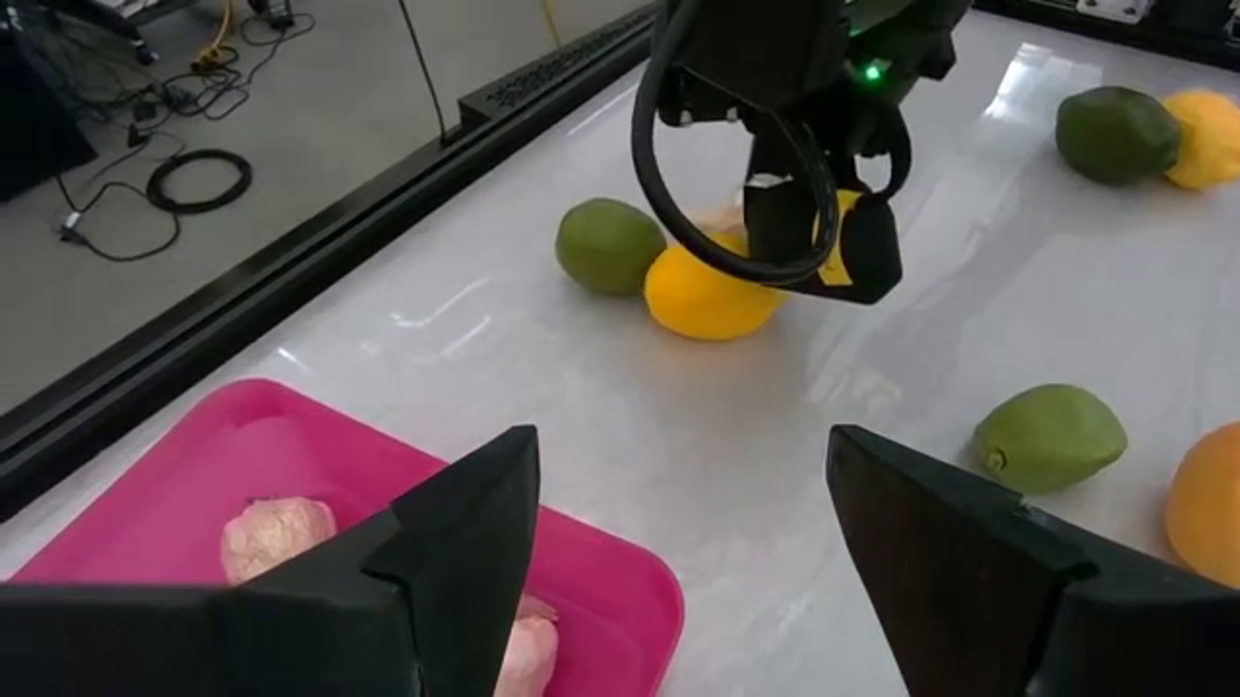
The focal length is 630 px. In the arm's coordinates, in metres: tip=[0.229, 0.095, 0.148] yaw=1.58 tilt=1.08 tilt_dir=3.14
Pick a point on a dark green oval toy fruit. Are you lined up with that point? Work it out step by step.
Dark green oval toy fruit: pixel (1116, 128)
Where the gripper would land, going straight down: (650, 653)
Gap right in the picture ≈ 0.300 m
Gap up in the picture ≈ 0.309 m
Picture right, in the arm's axes = (cos(yaw), sin(yaw)) = (cos(1.58), sin(1.58)) = (-0.009, 1.000)
Picture up, in the arm's axes = (-sin(yaw), cos(yaw)) = (-1.000, -0.009)
Move = gap right · picture right + gap up · picture up = 0.300 · (-0.009, 1.000) + 0.309 · (-1.000, -0.009) = (-0.312, 0.297) m
Goal = tip + move = (0.229, 0.095) + (-0.312, 0.297) = (-0.083, 0.392) m
Distance to move = √((-0.312)² + 0.297²) = 0.431 m
Lined up (within 0.02 m)? 0.431 ≥ 0.02, so no
